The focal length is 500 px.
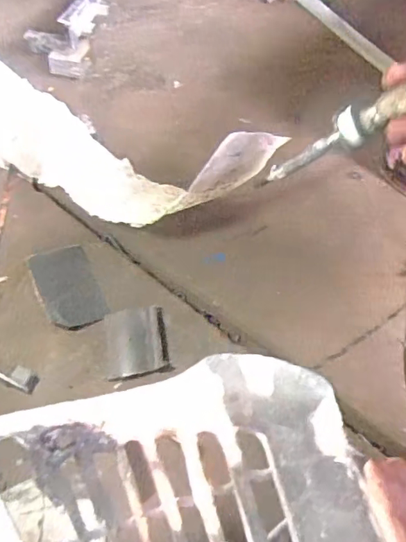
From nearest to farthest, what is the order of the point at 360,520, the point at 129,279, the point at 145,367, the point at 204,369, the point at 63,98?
the point at 360,520 → the point at 204,369 → the point at 145,367 → the point at 129,279 → the point at 63,98

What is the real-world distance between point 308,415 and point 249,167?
373mm

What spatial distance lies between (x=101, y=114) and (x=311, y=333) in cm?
46.5

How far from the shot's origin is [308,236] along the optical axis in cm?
64.8

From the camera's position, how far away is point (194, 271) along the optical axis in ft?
2.07

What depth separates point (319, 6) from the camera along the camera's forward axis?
91.3 centimetres

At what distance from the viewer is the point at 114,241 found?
656 mm

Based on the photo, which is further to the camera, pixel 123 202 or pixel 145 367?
pixel 123 202

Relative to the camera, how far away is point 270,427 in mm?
269

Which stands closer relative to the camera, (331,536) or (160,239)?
(331,536)

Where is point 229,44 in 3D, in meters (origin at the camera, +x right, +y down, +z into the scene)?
(0.047, -0.401, 0.861)

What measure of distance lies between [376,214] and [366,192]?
0.03m

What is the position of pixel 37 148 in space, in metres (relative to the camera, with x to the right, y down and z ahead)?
(-0.235, -0.174, 0.708)

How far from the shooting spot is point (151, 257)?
640mm

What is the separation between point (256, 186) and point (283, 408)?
45.7 cm

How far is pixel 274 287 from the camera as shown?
0.62 m

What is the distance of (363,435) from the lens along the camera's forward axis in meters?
0.52

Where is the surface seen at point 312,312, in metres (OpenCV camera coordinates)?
(0.130, 0.049, 0.592)

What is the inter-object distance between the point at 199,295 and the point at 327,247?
176 mm

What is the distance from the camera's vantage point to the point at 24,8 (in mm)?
921

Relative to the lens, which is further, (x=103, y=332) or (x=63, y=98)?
(x=63, y=98)

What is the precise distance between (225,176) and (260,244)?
0.421ft

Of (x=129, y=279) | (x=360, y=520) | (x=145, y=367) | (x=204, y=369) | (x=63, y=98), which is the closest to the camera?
(x=360, y=520)
